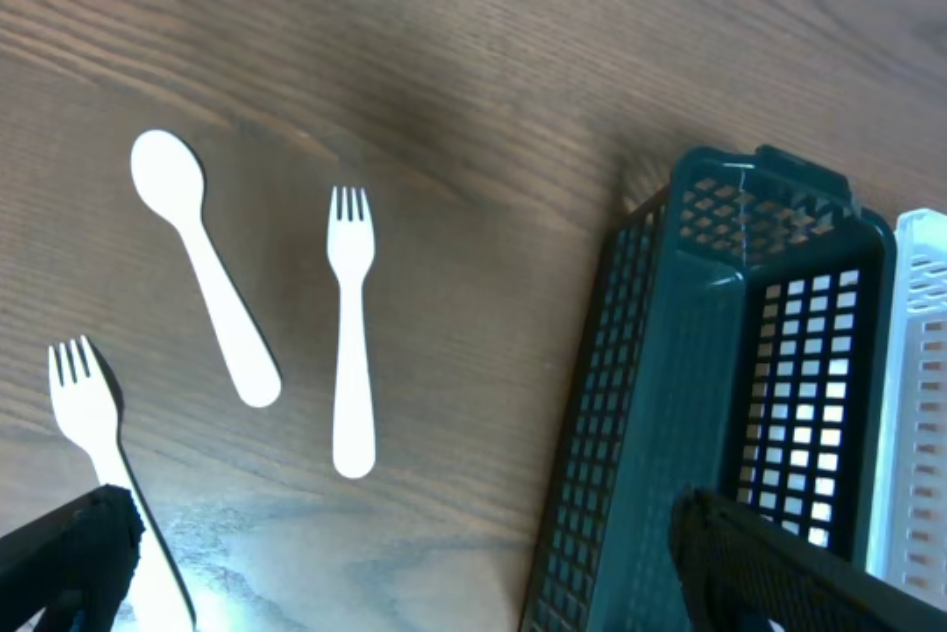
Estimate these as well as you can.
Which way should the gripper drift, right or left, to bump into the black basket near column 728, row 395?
right

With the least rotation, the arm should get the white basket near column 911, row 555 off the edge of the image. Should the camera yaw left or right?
left

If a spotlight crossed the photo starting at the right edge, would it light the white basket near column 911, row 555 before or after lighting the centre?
before

